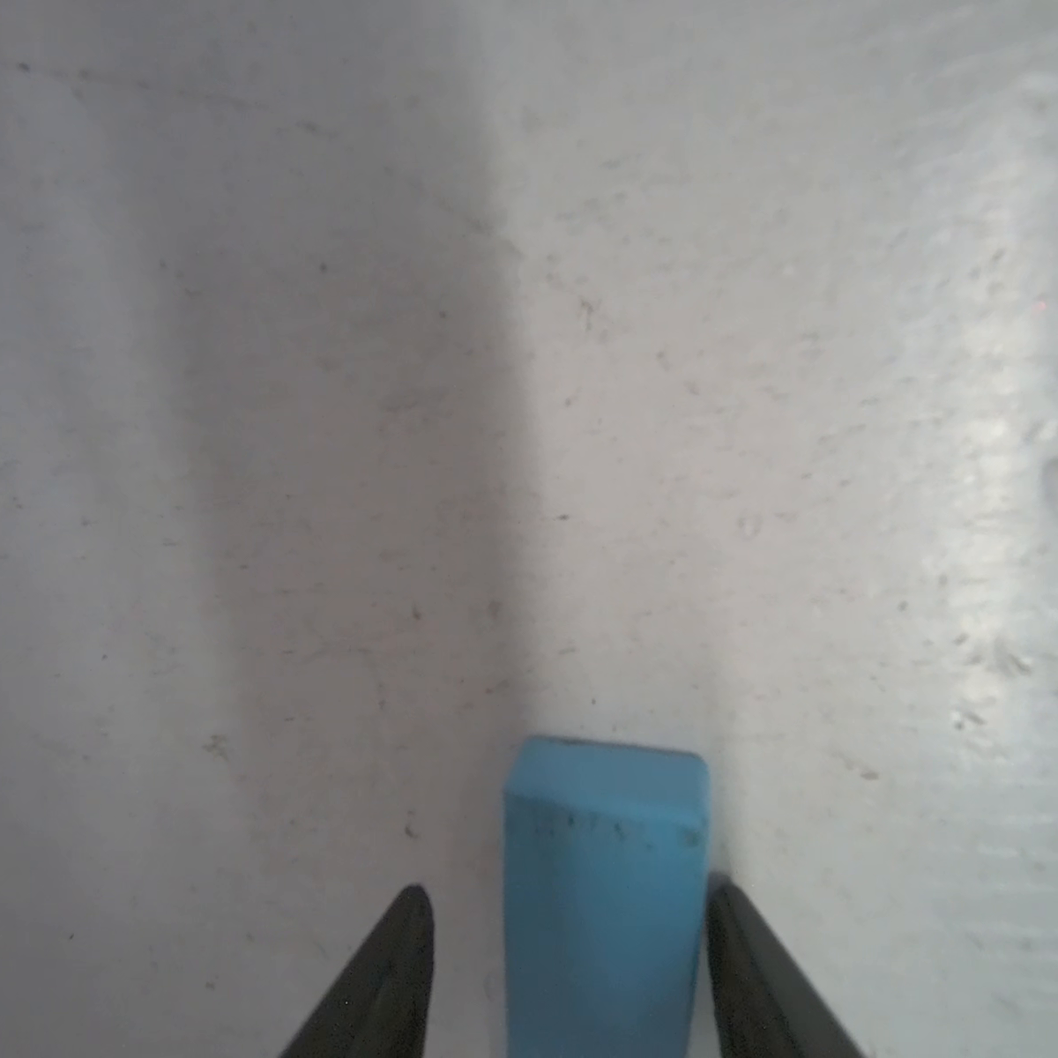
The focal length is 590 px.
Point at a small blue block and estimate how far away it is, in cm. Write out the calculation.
Position in the image: (622, 979)
Opposite edges: (504, 897), (705, 900)
Apparent size = sqrt((705 - 504)^2 + (900 - 897)^2) = 201 px
True size: about 2.6 cm
Depth = focal length * true size / apparent size = 590 * 2.6 / 201 = 7.6 cm
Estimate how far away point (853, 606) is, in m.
0.075
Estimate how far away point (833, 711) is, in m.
0.078
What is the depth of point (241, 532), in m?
0.090
